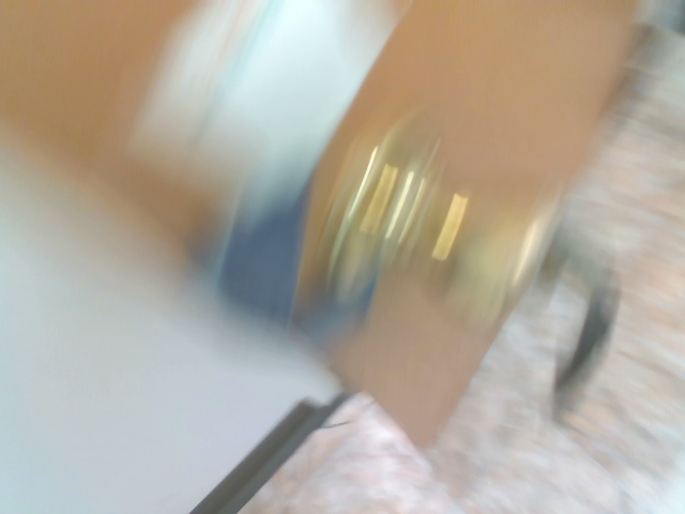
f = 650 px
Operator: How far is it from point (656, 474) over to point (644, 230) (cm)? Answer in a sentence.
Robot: The distance from point (656, 474) to point (644, 230) is 40.6 cm.
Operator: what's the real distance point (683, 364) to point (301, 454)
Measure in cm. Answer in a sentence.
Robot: The straight-line distance between point (683, 364) and point (301, 454) is 65.1 cm.
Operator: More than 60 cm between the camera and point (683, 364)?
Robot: yes
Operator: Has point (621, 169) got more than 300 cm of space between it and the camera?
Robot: no
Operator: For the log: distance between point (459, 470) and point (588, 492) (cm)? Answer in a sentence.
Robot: A straight line from point (459, 470) to point (588, 492) would be 20.1 cm long.
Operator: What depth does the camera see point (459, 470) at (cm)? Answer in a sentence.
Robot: The estimated depth of point (459, 470) from the camera is 107.3 cm.
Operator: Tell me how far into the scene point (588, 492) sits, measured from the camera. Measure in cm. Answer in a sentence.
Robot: The camera is separated from point (588, 492) by 103.7 cm.
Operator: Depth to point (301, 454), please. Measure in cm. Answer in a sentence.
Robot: The camera sees point (301, 454) at a depth of 111.8 cm.
